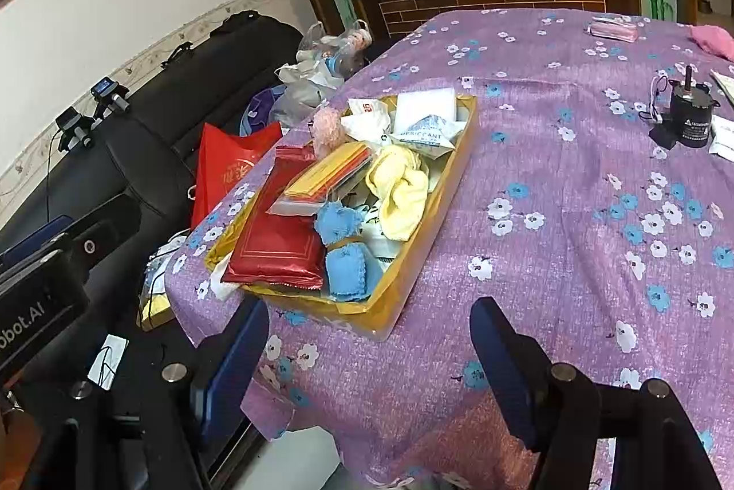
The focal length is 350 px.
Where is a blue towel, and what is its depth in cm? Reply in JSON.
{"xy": [336, 222], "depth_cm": 25.1}
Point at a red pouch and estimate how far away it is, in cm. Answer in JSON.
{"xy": [275, 249], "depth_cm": 26.4}
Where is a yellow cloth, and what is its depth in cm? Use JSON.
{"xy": [396, 179], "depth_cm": 28.6}
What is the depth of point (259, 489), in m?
0.75
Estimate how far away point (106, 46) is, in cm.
98.7
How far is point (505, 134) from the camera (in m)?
0.37
